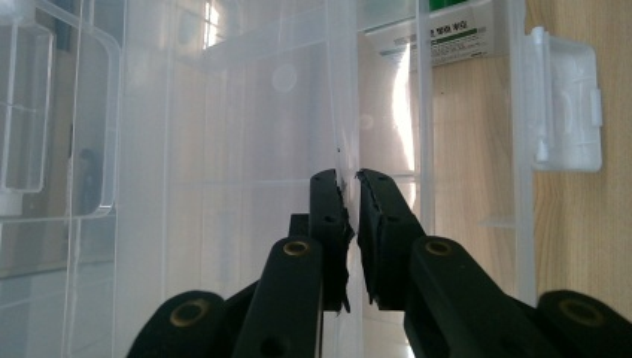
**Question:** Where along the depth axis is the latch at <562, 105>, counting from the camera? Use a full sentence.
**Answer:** The latch at <562, 105> sits 16.7 centimeters from the camera.

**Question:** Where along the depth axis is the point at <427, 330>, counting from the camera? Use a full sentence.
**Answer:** The point at <427, 330> sits 6.6 centimeters from the camera.

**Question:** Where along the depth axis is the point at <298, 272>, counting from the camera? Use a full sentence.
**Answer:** The point at <298, 272> sits 6.6 centimeters from the camera.

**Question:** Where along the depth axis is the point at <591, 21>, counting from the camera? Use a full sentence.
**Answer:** The point at <591, 21> sits 21.3 centimeters from the camera.

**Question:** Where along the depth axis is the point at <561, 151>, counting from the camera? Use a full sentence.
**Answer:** The point at <561, 151> sits 16.7 centimeters from the camera.

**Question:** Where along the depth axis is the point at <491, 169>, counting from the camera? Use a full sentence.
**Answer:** The point at <491, 169> sits 23.8 centimeters from the camera.

